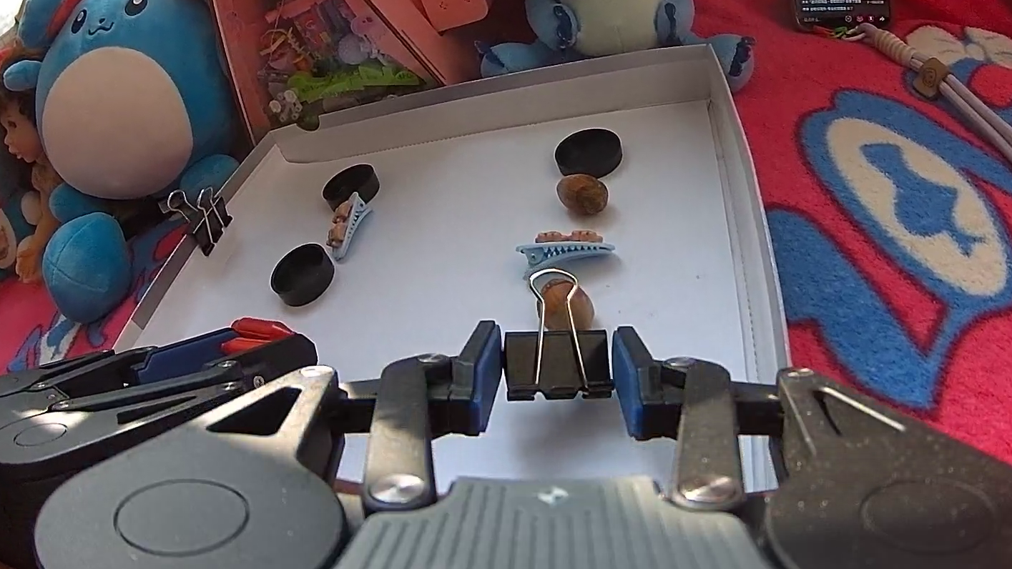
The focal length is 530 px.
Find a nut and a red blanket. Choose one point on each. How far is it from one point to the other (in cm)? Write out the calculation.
Nut: pixel (583, 195), depth ≈ 23.1 cm
Red blanket: pixel (932, 282), depth ≈ 16.3 cm
Gap across the image ≈ 13.5 cm
Depth gap = 23.1 − 16.3 = 6.8 cm
Distance = √(gap across the image² + depth gap²) = √(13.5² + 6.8²) = 15.1 cm
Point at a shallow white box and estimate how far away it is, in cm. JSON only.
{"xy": [463, 156], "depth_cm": 30.0}
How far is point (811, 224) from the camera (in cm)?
20.1
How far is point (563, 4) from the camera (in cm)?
28.3
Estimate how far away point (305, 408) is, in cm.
7.3
